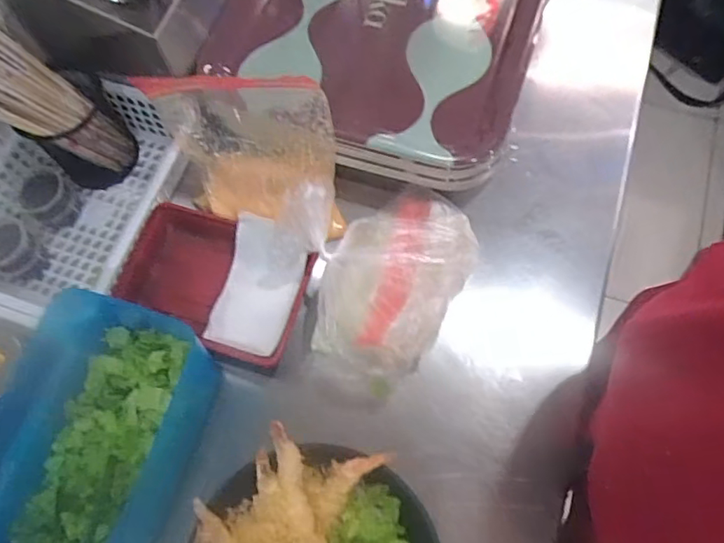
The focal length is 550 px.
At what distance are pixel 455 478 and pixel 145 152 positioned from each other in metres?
0.458

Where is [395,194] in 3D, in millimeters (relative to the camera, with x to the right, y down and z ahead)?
(35, -82, 580)

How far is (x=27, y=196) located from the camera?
52.2 cm

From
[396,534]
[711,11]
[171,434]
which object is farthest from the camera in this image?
[711,11]

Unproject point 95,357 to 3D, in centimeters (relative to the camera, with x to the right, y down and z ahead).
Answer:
(-23.2, 7.5, 47.8)

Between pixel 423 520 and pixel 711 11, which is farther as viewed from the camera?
pixel 711 11

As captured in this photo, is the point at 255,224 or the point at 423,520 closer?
the point at 423,520

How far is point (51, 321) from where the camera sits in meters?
0.460

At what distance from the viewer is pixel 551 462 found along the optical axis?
470mm

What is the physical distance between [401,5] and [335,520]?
0.501 metres

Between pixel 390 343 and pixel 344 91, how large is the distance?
0.316 meters

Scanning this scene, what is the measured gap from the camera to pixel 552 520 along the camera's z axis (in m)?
0.453

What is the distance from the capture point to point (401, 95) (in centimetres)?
61.9

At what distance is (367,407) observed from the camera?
491 millimetres

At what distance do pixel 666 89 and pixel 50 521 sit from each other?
1634mm

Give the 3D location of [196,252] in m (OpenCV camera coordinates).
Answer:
(-0.165, -0.019, 0.549)

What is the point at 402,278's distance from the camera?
1.519 feet

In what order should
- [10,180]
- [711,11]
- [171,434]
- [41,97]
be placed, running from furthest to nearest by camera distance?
1. [711,11]
2. [10,180]
3. [41,97]
4. [171,434]

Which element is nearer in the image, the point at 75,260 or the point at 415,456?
the point at 415,456

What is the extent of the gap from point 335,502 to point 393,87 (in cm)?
43.4

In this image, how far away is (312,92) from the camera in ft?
1.507

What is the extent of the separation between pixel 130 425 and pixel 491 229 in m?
0.377

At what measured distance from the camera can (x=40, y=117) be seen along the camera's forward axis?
494 mm
